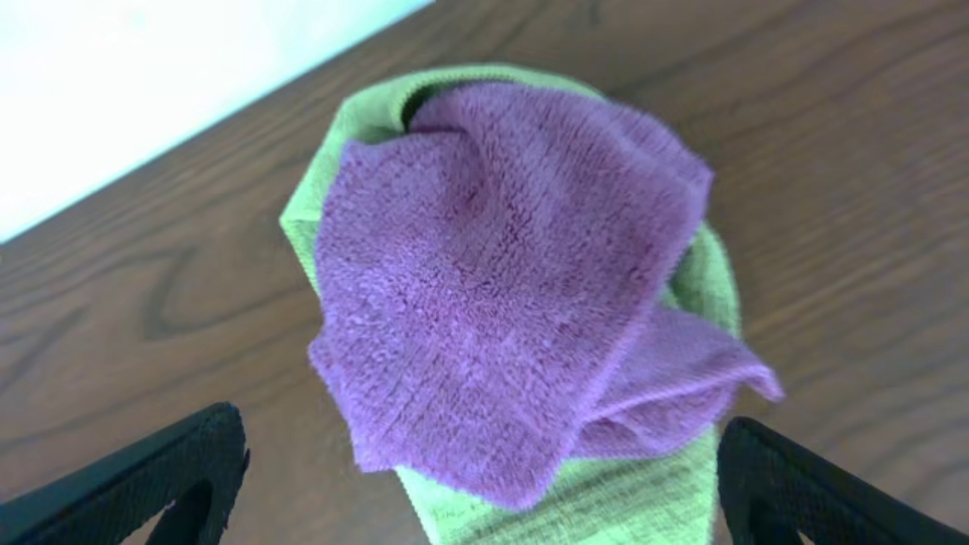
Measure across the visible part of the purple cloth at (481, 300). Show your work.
Actual size ≈ 16.3 cm
Edges: (314, 364), (700, 218)
Size in pixels = √((700 − 314)² + (364 − 218)²) = 413 px
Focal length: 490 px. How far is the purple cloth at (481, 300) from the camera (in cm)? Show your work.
Distance = focal length × actual size ÷ size in pixels = 490 × 16.3 ÷ 413 = 19.3 cm
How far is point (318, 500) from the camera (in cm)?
23.3
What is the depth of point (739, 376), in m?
0.159
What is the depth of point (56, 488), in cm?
6.1
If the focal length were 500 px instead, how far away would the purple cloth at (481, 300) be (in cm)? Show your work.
Distance = focal length × actual size ÷ size in pixels = 500 × 16.3 ÷ 413 = 19.7 cm
